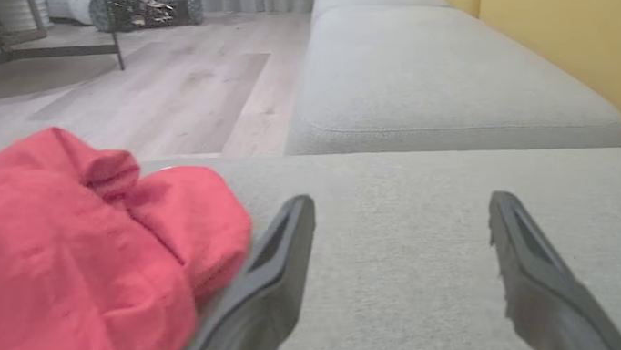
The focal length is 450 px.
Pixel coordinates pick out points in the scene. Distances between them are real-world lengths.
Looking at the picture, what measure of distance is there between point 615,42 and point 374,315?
76.3 cm

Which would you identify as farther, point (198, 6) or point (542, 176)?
point (198, 6)

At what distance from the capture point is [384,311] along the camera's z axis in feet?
0.892

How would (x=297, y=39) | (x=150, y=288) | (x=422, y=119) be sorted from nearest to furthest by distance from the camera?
1. (x=150, y=288)
2. (x=422, y=119)
3. (x=297, y=39)

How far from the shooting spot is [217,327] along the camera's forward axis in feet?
0.244

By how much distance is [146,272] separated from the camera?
9.99 inches

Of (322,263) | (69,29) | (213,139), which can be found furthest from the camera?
(69,29)

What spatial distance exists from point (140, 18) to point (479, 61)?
110.96 inches

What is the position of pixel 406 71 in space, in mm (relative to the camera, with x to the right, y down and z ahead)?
(169, -183, 768)

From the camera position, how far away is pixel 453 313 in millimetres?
261

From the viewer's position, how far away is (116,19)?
3.034m

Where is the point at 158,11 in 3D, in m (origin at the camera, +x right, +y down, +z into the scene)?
(-0.978, -1.078, 3.133)

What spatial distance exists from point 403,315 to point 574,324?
0.214 meters

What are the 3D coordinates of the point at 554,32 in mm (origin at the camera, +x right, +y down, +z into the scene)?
(571, -338, 955)

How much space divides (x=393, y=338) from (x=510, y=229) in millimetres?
189

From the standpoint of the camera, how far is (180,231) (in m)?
0.281

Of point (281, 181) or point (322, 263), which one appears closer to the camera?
point (322, 263)

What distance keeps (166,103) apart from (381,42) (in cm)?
107.2

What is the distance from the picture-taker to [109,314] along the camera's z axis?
0.231 meters

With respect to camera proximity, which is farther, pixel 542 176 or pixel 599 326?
pixel 542 176

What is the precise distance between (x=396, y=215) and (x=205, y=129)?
1.269 m

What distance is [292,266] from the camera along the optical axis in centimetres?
8.9

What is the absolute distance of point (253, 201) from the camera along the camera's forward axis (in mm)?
405
